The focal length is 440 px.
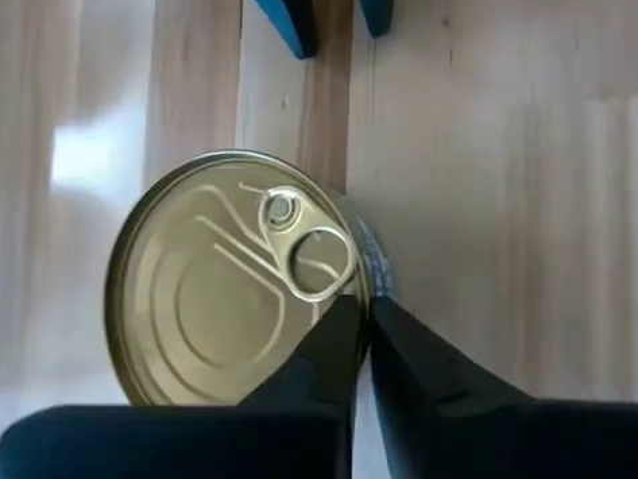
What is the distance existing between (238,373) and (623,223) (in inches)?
4.08

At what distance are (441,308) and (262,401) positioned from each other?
0.071m

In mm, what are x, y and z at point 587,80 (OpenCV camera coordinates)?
(65, -38, 104)

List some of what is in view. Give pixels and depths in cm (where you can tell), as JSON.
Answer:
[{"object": "gold-topped can", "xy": [228, 293], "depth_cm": 12.2}, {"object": "pull ring", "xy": [325, 261]}]

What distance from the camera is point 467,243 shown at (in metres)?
0.114

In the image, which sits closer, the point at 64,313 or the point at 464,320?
the point at 464,320

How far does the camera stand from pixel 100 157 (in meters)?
0.167

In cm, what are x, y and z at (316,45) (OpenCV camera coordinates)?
(-0.1, -5.9, 13.2)

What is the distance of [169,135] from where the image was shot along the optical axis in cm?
15.4

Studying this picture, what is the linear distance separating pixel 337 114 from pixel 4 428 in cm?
19.3

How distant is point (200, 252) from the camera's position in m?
0.126

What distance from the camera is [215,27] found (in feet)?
0.483

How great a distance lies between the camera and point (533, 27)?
0.356 ft

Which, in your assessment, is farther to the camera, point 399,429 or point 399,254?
point 399,254

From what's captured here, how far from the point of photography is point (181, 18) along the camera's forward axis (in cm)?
15.3

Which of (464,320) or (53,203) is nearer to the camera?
(464,320)

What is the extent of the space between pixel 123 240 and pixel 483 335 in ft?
0.351

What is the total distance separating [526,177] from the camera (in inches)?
4.27
